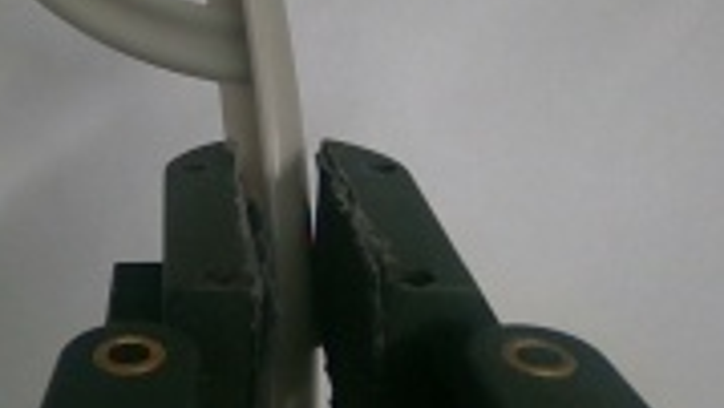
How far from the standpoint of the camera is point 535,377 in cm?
7.3

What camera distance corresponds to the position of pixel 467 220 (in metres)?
0.18

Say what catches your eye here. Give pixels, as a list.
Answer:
- plastic hanger (264, 62)

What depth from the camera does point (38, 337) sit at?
0.480 feet

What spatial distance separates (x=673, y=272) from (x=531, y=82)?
0.160 ft

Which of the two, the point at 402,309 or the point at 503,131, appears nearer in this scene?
the point at 402,309

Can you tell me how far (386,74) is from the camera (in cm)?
18.8

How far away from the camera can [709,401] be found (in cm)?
18.9

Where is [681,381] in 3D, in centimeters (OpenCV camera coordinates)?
(6.1, 3.5, 18.8)

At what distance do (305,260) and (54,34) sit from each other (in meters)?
0.09

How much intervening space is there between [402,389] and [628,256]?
0.12m

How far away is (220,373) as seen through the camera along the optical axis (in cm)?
7.8

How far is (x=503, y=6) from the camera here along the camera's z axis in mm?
205

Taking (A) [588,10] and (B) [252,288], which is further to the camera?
(A) [588,10]

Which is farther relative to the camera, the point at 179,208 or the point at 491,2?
the point at 491,2

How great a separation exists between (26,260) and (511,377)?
10.5 centimetres

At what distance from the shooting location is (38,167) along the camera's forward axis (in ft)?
0.51

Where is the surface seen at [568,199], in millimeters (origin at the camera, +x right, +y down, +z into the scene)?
(42, -1, 193)
